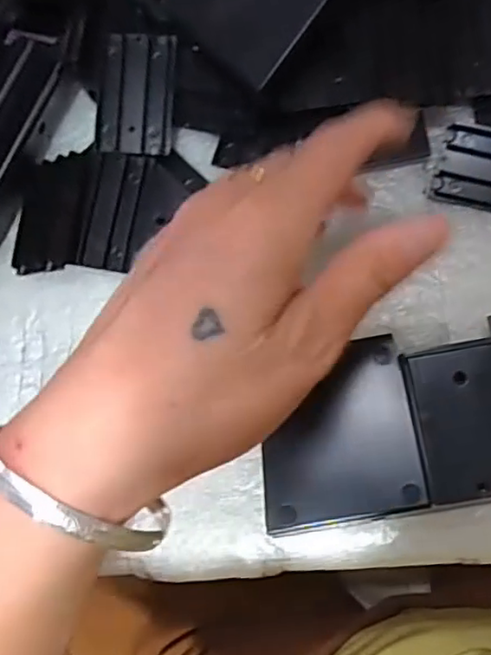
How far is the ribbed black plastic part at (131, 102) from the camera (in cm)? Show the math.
Edges: (140, 33), (132, 155)
Physical size ~ 5.6 cm
Apparent size = sqrt((140 - 132)**2 + (155 - 33)**2) = 122 px
Focal length ~ 600 px
Distance from the camera = focal length * physical size / apparent size = 600 * 5.6 / 122 = 27.5 cm
